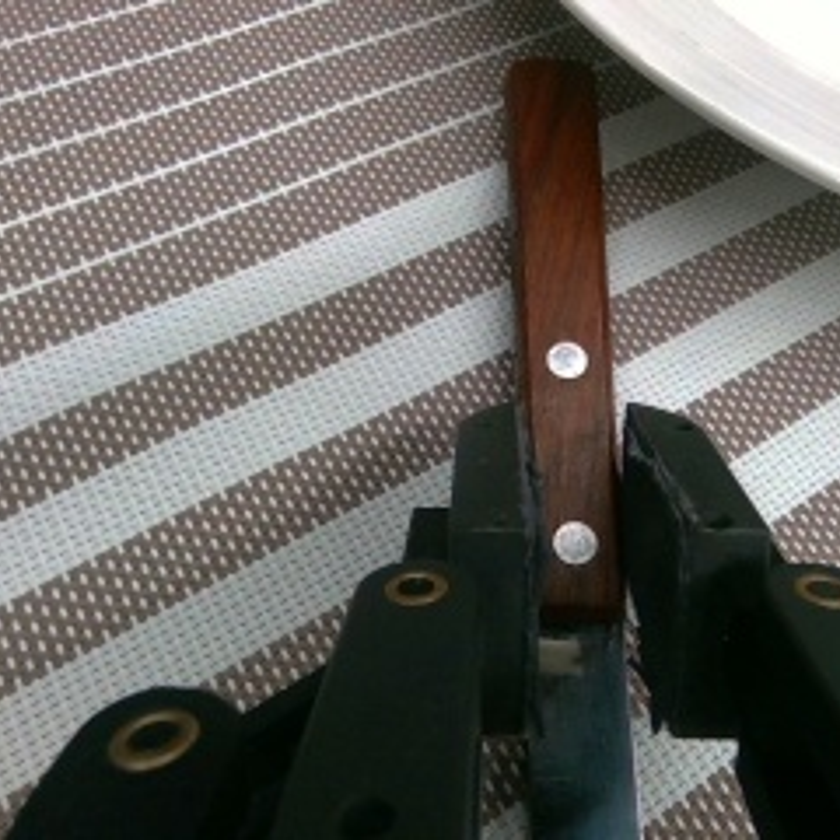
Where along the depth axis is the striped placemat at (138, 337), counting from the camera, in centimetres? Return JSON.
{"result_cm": 11.8}
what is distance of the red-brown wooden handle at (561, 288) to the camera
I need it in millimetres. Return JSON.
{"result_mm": 102}
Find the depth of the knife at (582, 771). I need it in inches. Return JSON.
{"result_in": 3.2}
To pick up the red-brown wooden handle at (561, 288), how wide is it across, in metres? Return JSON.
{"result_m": 0.012}
